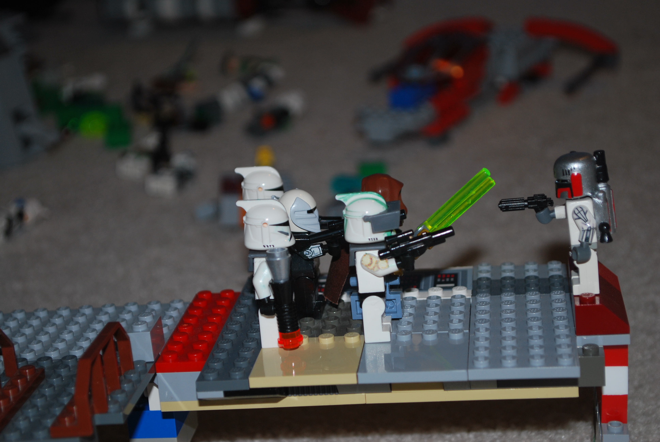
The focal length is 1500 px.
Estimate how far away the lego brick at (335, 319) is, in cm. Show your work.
Edges: (299, 324), (361, 319)
Physical size: about 2.0 cm
Size in the image = sqrt((361 - 299)^2 + (324 - 319)^2) = 62 px
Depth = focal length * physical size / size in the image = 1500 * 2.0 / 62 = 48.4 cm
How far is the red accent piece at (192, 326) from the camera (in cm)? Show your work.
Edges: (224, 289), (179, 372)
Physical size: about 3.1 cm
Size in the image = sqrt((224 - 179)^2 + (372 - 289)^2) = 94 px
Depth = focal length * physical size / size in the image = 1500 * 3.1 / 94 = 49.5 cm
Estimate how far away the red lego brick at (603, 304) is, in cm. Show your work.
Edges: (599, 261), (599, 334)
Physical size: about 2.3 cm
Size in the image = 334 - 261 = 73 px
Depth = focal length * physical size / size in the image = 1500 * 2.3 / 73 = 47.3 cm
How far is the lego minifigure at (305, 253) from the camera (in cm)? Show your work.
Edges: (299, 189), (318, 317)
Physical size: about 4.2 cm
Size in the image = sqrt((318 - 299)^2 + (317 - 189)^2) = 129 px
Depth = focal length * physical size / size in the image = 1500 * 4.2 / 129 = 48.8 cm
